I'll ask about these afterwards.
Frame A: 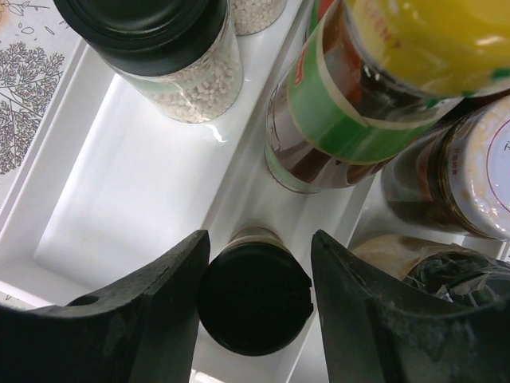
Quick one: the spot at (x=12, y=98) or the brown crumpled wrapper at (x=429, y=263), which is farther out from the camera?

the spot at (x=12, y=98)

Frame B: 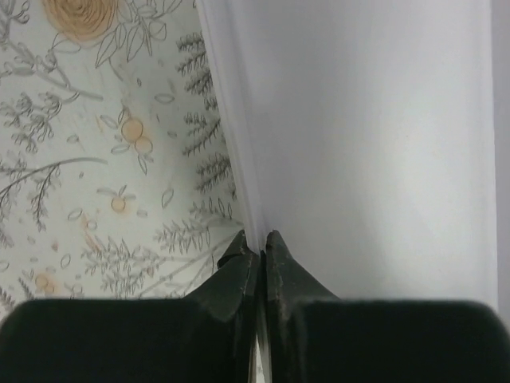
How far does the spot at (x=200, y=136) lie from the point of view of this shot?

~173 mm

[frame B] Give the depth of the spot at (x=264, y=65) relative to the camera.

~157 mm

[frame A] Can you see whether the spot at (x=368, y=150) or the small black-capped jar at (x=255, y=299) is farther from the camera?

the small black-capped jar at (x=255, y=299)

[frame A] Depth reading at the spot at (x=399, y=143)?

~82 mm

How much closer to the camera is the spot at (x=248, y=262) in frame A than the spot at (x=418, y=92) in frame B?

29 mm

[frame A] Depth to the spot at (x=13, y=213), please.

~197 mm

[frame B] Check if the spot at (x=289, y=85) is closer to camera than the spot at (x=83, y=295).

yes

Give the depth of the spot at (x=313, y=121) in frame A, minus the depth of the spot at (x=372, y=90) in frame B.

-62 mm

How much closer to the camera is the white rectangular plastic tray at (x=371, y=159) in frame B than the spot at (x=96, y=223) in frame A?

71 mm

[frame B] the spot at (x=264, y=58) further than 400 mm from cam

no

